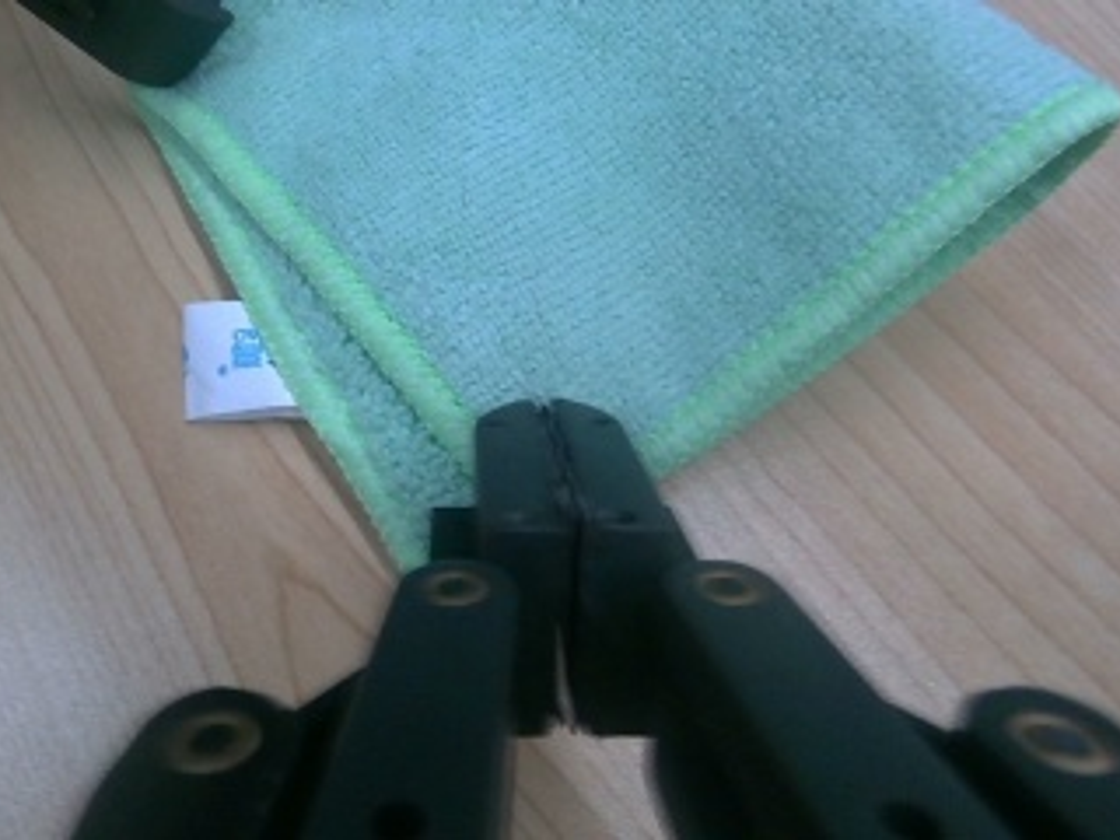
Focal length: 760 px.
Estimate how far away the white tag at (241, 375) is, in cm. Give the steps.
Actual size: about 2.0 cm
Edge pixels: (241, 302), (241, 418)
Size in pixels = 418 - 302 = 116 px
Depth = focal length * actual size / size in pixels = 760 * 2.0 / 116 = 13.1 cm
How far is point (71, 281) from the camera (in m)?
0.143
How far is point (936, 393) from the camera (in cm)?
13.4
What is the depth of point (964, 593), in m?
0.121
